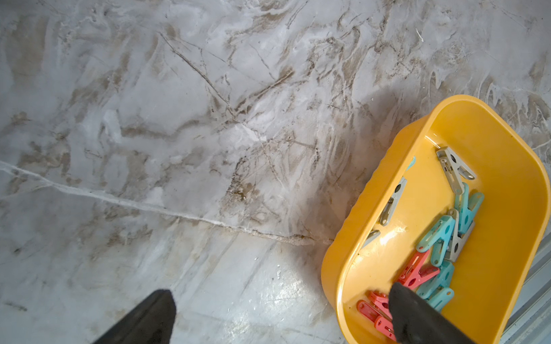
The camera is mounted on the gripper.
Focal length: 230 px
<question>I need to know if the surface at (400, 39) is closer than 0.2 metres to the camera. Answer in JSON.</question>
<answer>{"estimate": false}</answer>
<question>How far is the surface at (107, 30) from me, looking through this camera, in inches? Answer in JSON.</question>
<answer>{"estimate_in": 8.4}</answer>
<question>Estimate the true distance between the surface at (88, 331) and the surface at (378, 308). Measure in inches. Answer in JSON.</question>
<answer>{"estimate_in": 10.7}</answer>
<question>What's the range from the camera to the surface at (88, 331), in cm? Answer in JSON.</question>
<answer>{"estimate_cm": 19.8}</answer>
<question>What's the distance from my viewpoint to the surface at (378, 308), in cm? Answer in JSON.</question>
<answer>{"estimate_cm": 24.1}</answer>
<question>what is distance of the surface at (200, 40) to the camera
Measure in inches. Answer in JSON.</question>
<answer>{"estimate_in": 9.0}</answer>
